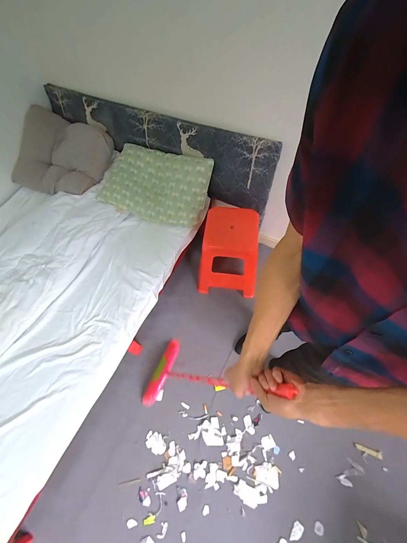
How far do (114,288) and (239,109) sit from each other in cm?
99.1

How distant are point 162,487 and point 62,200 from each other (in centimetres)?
155.6

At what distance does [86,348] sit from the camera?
3.401ft

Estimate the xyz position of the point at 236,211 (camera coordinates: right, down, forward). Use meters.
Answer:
(0.177, -0.321, 1.233)

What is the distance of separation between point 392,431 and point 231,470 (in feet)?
3.455

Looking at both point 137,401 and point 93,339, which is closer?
point 93,339

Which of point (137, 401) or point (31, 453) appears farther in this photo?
point (137, 401)

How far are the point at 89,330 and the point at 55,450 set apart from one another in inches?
18.18

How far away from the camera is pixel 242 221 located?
1.197 metres

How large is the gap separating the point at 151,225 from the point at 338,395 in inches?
46.99

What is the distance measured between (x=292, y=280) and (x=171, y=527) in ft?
4.138

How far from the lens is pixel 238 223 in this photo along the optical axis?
1196 millimetres

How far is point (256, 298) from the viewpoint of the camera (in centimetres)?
45.2

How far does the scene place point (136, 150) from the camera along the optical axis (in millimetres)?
1351

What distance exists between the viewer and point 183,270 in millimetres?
1519

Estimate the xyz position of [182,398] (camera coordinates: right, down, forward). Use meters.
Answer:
(-0.110, 0.675, 1.237)

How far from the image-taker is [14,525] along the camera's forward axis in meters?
0.816

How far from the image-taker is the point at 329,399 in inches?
15.11

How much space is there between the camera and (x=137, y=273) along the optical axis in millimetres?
1187

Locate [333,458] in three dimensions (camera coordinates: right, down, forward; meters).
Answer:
(0.614, 0.885, 1.096)

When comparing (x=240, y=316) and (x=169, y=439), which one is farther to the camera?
(x=240, y=316)
